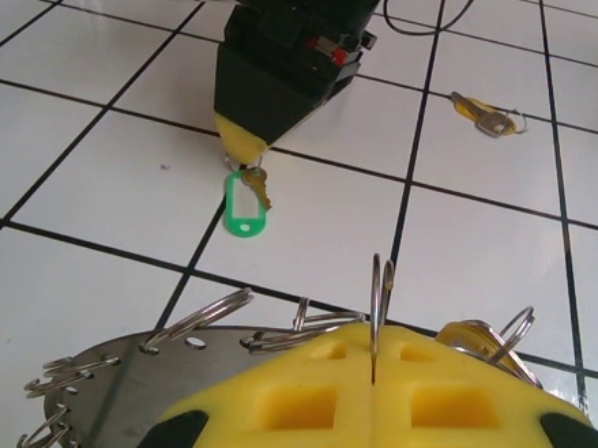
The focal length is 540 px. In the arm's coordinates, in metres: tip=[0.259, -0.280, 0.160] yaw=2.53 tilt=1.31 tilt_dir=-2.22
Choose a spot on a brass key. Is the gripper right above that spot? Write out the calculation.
Brass key: at (255, 174)
Going straight down, the gripper lands: below the picture
Offset right in the picture ≈ -0.049 m
Offset up in the picture ≈ 0.185 m
Picture right, in the arm's axes = (cos(yaw), sin(yaw)) = (cos(2.53), sin(2.53)) = (-0.819, 0.574)
Picture up, in the arm's axes = (-sin(yaw), cos(yaw)) = (-0.574, -0.819)
Move = offset right × picture right + offset up × picture up = -0.049 × (-0.819, 0.574) + 0.185 × (-0.574, -0.819) = (-0.066, -0.180) m
Target = tip + move = (0.259, -0.280) + (-0.066, -0.180) = (0.193, -0.460) m
Distance to move = √((-0.066)² + (-0.180)²) = 0.192 m
Lined up (within 0.02 m)? 0.192 ≥ 0.02, so no
